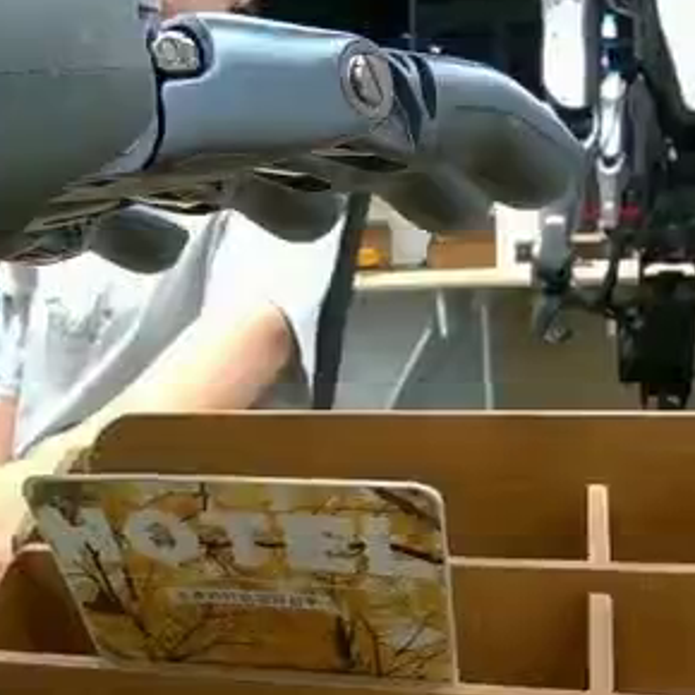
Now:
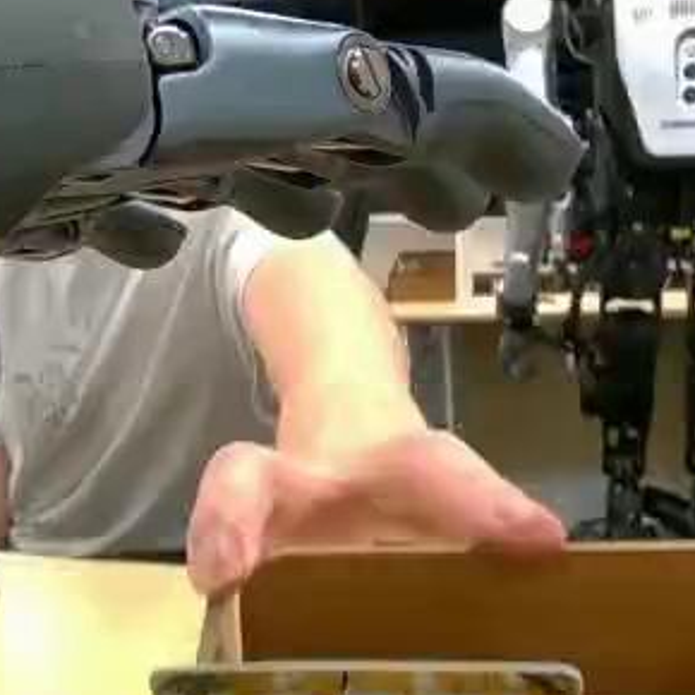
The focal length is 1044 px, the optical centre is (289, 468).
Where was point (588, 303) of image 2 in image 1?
[626, 267]
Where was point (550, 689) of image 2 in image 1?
moved
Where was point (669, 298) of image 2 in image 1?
out of view
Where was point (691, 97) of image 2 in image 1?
out of view
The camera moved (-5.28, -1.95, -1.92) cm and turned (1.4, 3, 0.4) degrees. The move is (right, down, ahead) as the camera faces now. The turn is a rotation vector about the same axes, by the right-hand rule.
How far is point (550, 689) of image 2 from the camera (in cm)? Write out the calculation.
Same point in image 1: it moved, so can't triangulate
Depth ≈ 13.5 cm
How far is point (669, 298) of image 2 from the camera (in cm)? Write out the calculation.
Same point in image 1: out of view, so can't triangulate
Depth ≈ 244.6 cm
